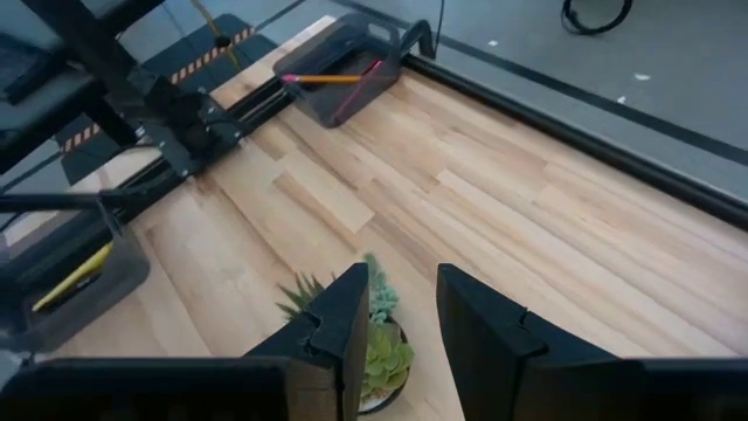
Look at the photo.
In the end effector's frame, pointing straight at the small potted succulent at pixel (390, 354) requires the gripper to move down.
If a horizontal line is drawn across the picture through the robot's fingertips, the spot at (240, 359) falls below it.
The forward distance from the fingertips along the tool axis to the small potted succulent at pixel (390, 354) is 18 centimetres.
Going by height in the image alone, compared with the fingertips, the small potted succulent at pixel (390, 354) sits lower.
